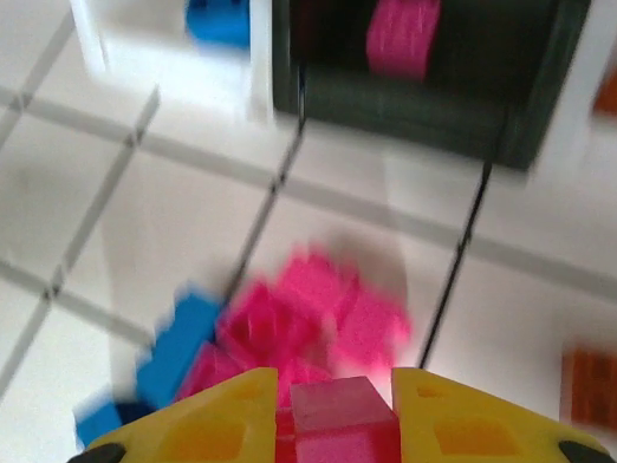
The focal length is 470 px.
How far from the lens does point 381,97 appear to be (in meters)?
0.200

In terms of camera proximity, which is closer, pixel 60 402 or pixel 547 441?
pixel 547 441

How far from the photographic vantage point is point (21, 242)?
0.280 meters

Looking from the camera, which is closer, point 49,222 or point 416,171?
point 416,171

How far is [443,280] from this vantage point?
0.698 ft

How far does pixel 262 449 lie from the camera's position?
0.069m

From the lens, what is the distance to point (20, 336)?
261mm

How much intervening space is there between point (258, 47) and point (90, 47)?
4.27 inches

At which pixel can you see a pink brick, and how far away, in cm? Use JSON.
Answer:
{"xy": [338, 442], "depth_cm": 8.0}

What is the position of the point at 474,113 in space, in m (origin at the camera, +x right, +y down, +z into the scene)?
(0.068, -0.048, 0.186)

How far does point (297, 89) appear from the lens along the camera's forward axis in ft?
0.697

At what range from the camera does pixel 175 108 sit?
0.927ft

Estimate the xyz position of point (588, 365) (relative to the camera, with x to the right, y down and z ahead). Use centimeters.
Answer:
(10.5, 5.0, 17.1)

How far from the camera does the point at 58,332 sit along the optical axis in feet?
0.839

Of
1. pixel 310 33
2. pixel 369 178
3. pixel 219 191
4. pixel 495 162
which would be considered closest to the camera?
pixel 495 162

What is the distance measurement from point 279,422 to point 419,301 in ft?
0.449

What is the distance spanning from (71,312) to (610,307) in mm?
265

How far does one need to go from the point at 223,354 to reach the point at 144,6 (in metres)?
0.210
